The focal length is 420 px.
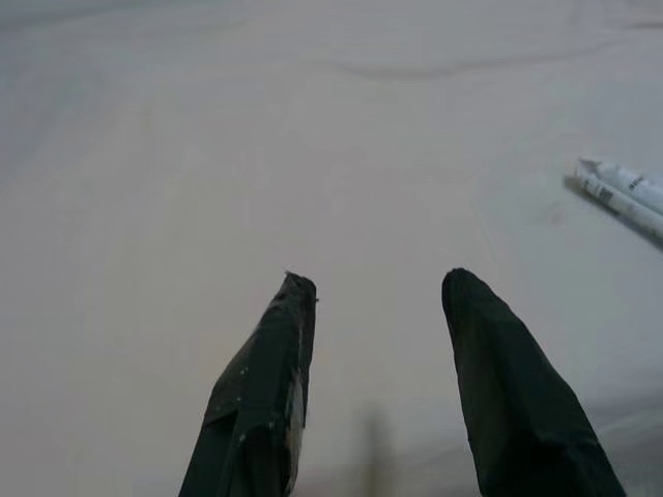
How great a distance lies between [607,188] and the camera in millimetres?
303

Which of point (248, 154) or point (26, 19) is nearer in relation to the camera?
point (248, 154)

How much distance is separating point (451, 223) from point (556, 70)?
0.821ft

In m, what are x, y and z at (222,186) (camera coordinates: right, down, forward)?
(-0.101, -0.052, 0.375)

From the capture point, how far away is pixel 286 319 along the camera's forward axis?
0.081 m

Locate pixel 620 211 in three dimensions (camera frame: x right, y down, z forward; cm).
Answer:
(19.7, -2.4, 29.3)

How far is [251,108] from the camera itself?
46.5cm

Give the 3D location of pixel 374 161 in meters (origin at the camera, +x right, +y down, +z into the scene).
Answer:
(0.033, -0.074, 0.373)

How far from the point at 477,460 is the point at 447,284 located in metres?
0.042

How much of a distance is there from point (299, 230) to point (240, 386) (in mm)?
261

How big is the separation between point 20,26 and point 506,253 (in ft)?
3.413

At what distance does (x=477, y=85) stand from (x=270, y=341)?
434mm

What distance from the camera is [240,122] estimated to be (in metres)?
0.447

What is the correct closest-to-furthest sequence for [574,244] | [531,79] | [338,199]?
[574,244] < [338,199] < [531,79]

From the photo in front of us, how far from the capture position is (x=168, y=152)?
0.426 m

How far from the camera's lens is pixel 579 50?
45.5cm

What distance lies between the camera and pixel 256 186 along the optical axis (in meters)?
0.369

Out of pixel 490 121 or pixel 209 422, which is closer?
pixel 209 422

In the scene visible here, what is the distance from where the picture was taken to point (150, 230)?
0.348m

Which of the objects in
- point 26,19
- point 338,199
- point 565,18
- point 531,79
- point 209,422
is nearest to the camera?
point 209,422

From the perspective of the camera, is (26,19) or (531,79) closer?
(531,79)

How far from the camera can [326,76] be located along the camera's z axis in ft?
1.618

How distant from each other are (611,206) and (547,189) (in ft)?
0.142
